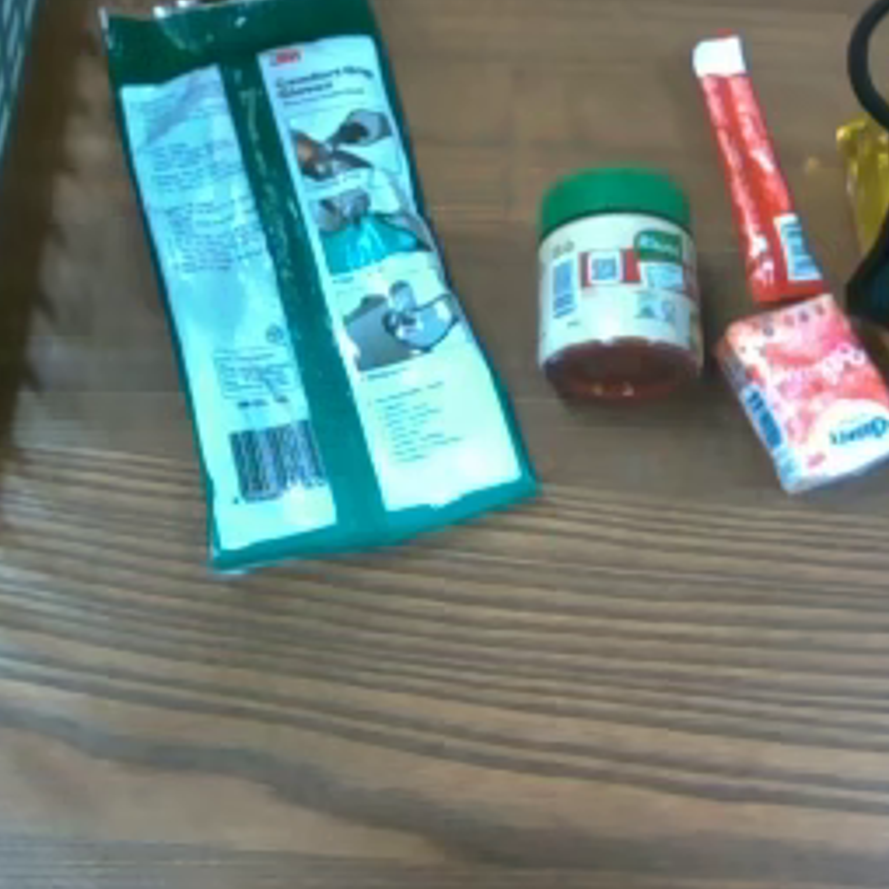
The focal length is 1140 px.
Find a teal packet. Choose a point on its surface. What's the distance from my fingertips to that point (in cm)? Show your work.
Where the fingertips would meet: at (324, 698), depth ~ 9.5 cm
Teal packet: at (344, 393), depth ~ 48.8 cm
Forward = object depth - fingertip depth = 48.8 - 9.5 = 39.3 cm
Right of the fingertips ~ 0.5 cm
Down from the fingertips ~ 0.8 cm
Straight-line distance = sqrt(forward**2 + right**2 + down**2) = sqrt(39.3**2 + 0.5**2 + 0.8**2) = 39.3 cm
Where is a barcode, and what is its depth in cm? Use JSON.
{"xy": [274, 453], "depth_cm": 47.4}
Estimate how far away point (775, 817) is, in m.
0.433
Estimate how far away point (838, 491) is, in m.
0.491
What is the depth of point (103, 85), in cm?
57.7
